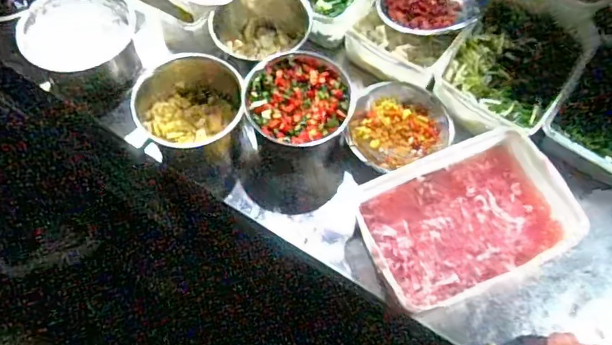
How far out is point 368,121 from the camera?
83.6cm

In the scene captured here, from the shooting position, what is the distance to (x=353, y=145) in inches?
31.00

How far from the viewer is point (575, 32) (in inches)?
31.91

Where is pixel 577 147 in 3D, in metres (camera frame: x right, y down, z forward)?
(0.408, -0.038, 0.773)

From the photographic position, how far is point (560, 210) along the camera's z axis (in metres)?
0.725

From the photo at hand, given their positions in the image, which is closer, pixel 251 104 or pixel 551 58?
pixel 251 104

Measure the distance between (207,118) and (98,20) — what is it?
25.1 cm

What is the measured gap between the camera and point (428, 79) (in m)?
0.826

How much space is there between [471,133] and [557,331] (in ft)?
1.029

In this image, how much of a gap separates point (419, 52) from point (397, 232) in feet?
1.044

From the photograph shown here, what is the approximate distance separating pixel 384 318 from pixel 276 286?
163 millimetres

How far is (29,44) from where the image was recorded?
2.617 feet

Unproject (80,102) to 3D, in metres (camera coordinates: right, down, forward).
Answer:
(-0.352, -0.110, 0.803)

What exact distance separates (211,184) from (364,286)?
0.905 ft

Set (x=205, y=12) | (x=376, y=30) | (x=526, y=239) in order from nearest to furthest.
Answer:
(x=526, y=239)
(x=205, y=12)
(x=376, y=30)

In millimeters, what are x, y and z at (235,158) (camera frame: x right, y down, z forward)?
(-110, -22, 800)

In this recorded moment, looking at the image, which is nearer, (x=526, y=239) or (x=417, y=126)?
(x=526, y=239)

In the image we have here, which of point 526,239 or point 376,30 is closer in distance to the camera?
point 526,239

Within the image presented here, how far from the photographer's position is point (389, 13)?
87.3cm

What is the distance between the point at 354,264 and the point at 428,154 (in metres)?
0.202

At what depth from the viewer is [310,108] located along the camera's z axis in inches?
30.07

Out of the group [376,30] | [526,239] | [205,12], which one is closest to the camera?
[526,239]

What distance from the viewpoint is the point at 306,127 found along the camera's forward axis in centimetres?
74.7
